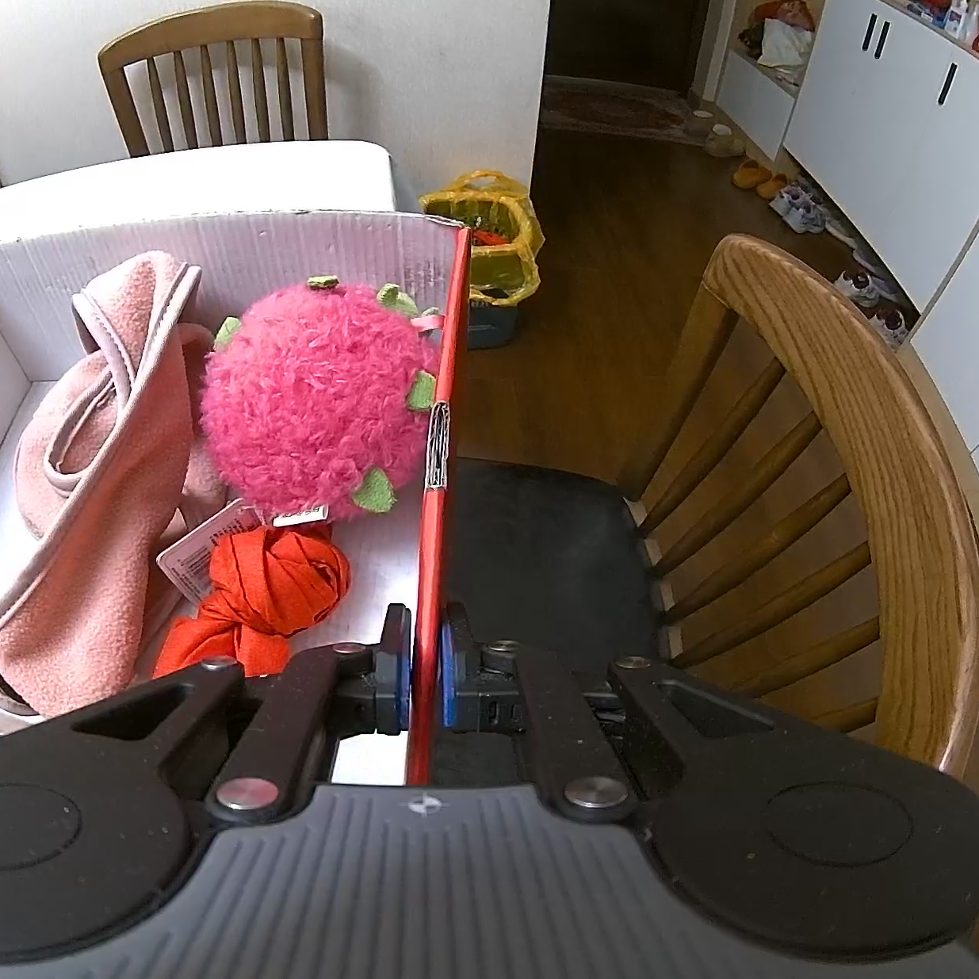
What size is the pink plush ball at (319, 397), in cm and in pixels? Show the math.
Physical span: about 7.4 cm
Edge pixels: (314, 506), (324, 290)
Span in pixels = sqrt((324 - 314)^2 + (506 - 290)^2) = 216 px
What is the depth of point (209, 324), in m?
0.260
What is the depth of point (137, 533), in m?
0.199
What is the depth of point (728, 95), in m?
2.022
